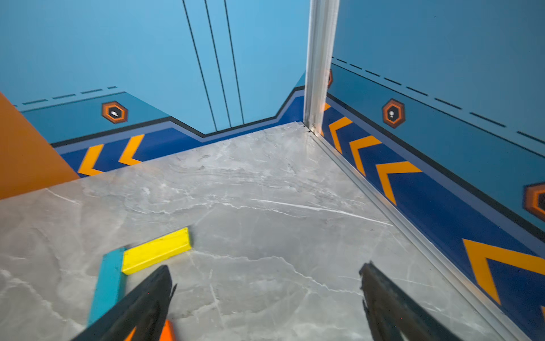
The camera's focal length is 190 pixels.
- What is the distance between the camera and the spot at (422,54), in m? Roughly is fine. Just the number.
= 0.27
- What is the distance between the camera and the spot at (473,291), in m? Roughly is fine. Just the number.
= 0.26
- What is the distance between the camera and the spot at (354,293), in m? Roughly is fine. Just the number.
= 0.24
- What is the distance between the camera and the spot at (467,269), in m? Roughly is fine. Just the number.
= 0.28
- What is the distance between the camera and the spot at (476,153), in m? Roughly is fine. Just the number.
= 0.24
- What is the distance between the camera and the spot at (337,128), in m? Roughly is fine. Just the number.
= 0.49
